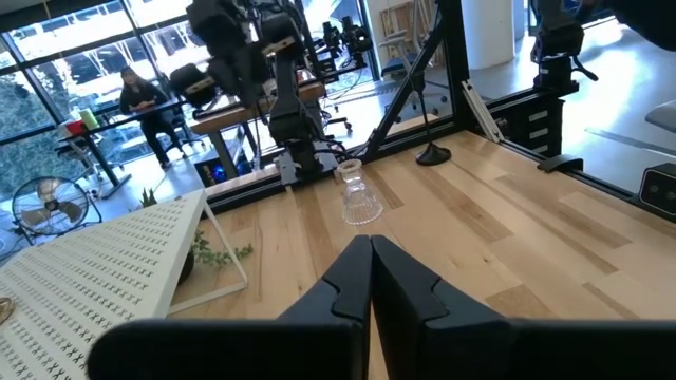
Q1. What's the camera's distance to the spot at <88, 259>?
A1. About 35 centimetres.

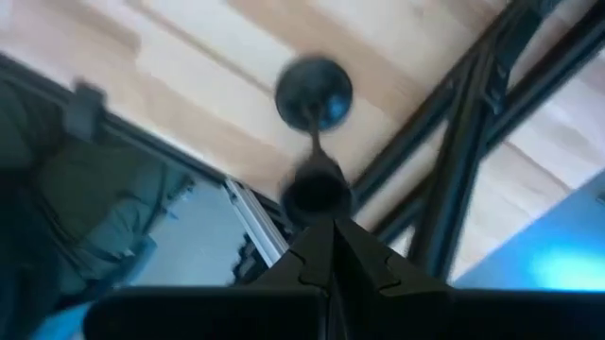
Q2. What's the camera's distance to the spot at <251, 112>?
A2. About 28 centimetres.

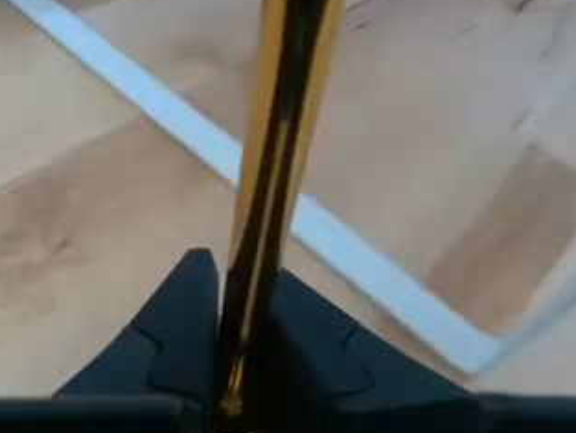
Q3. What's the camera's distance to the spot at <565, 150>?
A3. About 26 centimetres.

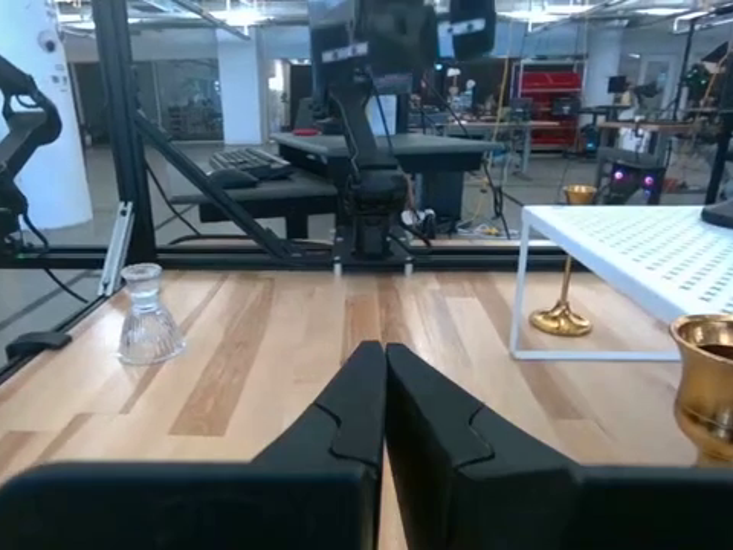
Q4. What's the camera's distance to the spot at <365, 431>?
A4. About 7 centimetres.

